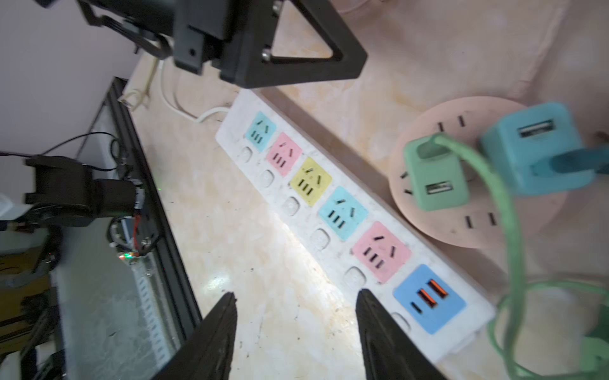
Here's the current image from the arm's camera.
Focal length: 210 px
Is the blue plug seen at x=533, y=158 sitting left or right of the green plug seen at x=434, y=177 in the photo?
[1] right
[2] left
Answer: 1
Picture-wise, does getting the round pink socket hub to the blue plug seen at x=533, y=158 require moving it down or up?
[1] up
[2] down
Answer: 1
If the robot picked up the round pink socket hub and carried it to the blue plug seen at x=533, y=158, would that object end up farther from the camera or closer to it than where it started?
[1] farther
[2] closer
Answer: 2
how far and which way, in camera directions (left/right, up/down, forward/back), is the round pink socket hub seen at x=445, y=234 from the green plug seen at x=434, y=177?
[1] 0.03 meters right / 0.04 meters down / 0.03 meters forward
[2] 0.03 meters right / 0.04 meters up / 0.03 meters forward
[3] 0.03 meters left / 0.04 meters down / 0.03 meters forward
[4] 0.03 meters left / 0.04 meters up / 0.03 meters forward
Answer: 1
